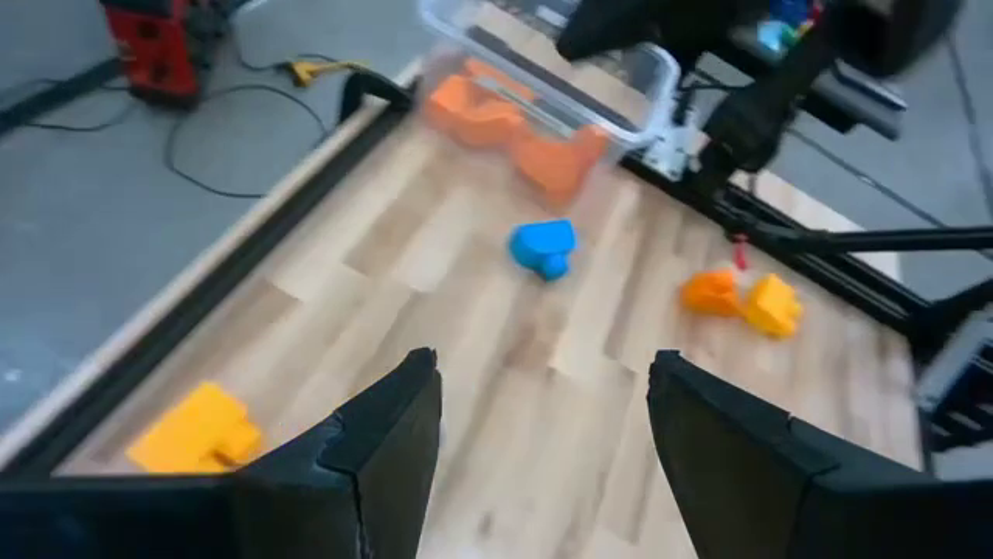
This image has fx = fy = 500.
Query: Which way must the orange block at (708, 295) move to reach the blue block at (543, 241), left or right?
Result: Left.
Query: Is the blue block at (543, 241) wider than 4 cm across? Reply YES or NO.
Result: YES.
